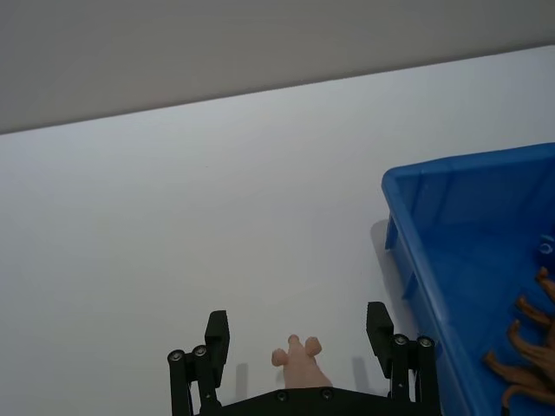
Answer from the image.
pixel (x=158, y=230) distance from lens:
31.1 cm
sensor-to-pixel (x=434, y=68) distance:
46.6 cm
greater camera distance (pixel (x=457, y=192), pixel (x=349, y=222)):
pixel (x=349, y=222)
